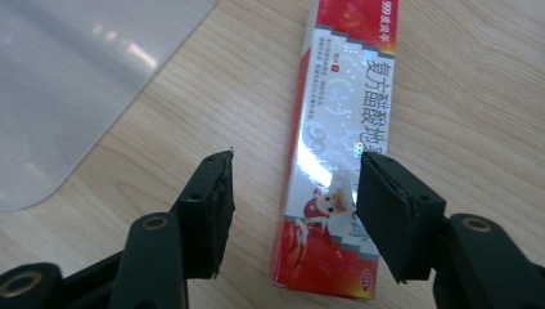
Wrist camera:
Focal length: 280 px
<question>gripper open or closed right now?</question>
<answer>open</answer>
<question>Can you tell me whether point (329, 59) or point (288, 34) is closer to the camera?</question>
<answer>point (329, 59)</answer>
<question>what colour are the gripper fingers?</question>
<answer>black</answer>
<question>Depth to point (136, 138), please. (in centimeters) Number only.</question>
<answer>14.0</answer>
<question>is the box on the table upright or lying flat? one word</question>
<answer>flat</answer>
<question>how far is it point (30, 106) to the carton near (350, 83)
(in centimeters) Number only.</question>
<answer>15.8</answer>
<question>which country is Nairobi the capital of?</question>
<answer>Kenya</answer>
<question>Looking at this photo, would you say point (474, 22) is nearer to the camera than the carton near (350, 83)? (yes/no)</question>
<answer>No</answer>
